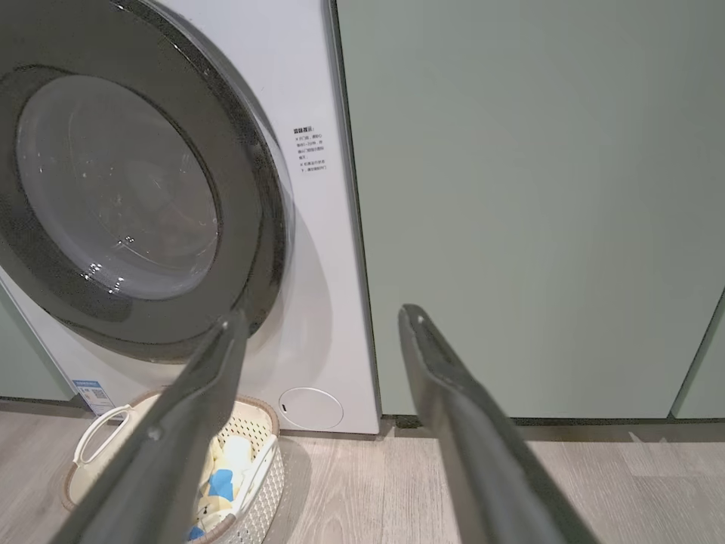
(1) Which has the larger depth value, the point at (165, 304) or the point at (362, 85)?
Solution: The point at (165, 304).
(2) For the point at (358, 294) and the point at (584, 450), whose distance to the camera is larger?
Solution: The point at (584, 450).
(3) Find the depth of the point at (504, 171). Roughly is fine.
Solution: ~406 mm.
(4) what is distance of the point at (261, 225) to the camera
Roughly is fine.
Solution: ~411 mm.
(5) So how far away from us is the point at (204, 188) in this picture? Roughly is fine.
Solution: ~460 mm.
